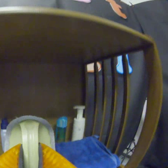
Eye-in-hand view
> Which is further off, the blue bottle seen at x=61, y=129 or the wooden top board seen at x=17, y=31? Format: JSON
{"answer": "blue bottle"}
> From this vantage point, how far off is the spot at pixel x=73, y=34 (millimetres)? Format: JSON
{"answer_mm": 231}
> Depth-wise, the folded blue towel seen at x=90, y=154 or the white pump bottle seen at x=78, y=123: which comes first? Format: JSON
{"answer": "folded blue towel"}
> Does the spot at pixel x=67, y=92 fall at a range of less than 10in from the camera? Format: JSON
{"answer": false}
